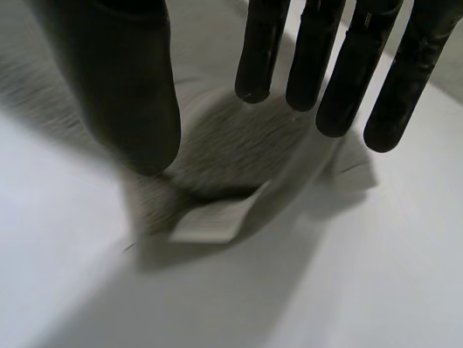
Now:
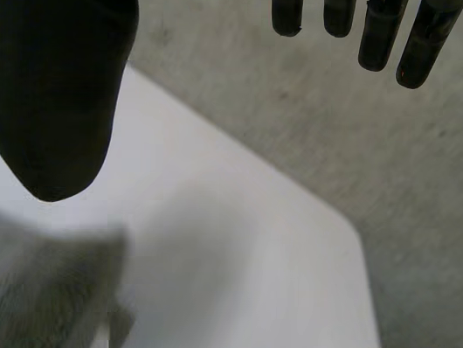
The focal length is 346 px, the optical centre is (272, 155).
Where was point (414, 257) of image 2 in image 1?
out of view
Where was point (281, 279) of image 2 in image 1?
out of view
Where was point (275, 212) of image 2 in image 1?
[462, 130]
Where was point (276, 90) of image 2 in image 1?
[461, 24]
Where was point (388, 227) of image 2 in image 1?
out of view
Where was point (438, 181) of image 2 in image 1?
out of view
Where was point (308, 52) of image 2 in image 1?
out of view
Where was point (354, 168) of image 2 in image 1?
out of view
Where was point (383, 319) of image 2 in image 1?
out of view
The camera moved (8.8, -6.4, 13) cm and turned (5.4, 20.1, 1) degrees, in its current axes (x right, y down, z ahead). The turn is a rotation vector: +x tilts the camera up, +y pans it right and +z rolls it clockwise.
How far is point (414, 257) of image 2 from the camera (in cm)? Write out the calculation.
In image 1: out of view, so can't triangulate
Depth by eye ≈ 61.4 cm
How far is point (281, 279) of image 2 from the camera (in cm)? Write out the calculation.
In image 1: out of view, so can't triangulate
Depth by eye ≈ 36.2 cm
